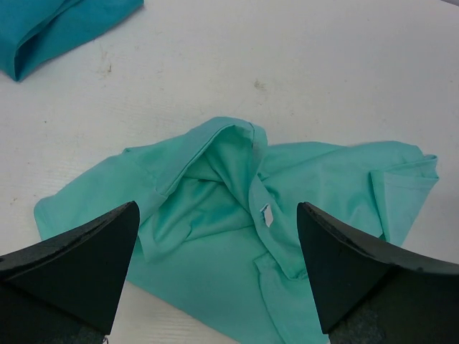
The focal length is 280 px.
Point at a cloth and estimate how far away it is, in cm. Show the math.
Pixel: (217, 193)
Endpoints: (216, 329), (246, 121)
Size in the image = √((246 - 216)² + (329 - 121)²) = 210 px
Physical size ≈ 22.8 cm
Distance from the camera = focal length × physical size / size in the image = 280 × 22.8 / 210 = 30.4 cm
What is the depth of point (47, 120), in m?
0.31
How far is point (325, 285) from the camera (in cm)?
10.7
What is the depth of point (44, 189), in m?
0.30
